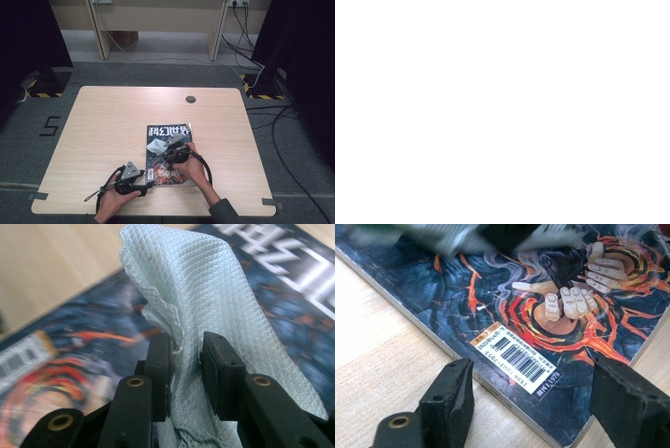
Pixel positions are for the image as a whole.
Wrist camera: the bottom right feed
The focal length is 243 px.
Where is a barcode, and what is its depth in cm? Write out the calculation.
Pixel: (517, 359)
Opposite edges: (483, 333), (544, 382)
Size in pixels = √((544 - 483)² + (382 - 333)²) = 78 px
True size ≈ 3.9 cm
Distance from the camera = focal length × true size / size in pixels = 243 × 3.9 / 78 = 12.1 cm
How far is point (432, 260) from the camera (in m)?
0.149
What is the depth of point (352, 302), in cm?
13.5
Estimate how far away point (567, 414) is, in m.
0.105
